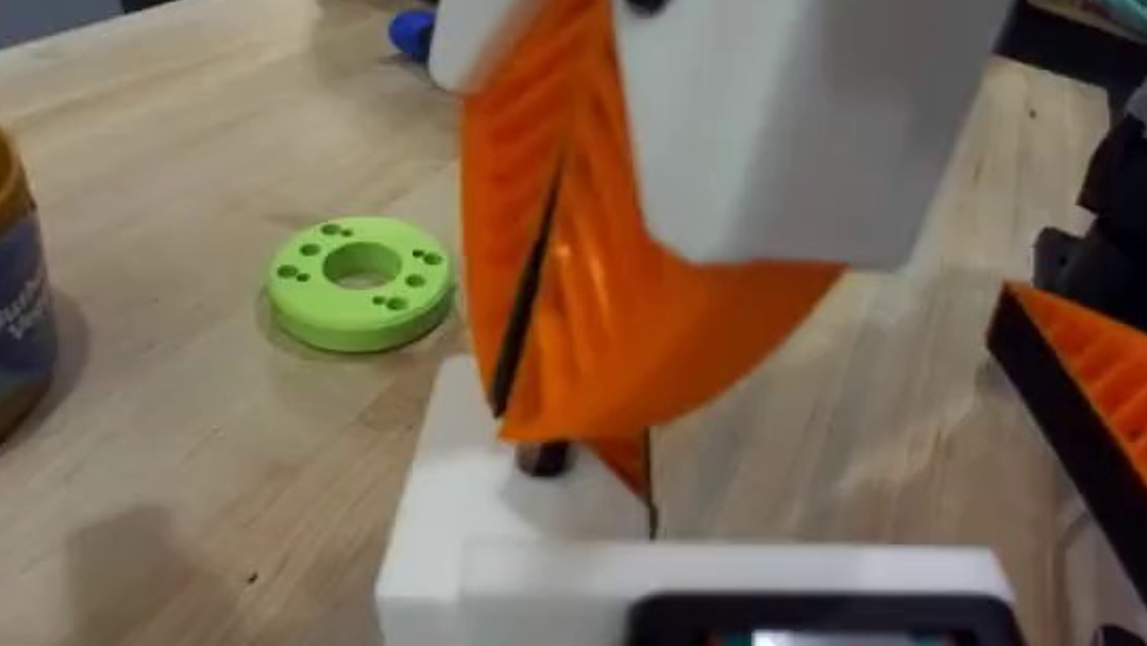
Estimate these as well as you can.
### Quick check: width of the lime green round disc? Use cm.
8.6 centimetres.

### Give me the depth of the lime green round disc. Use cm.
41.2 centimetres.

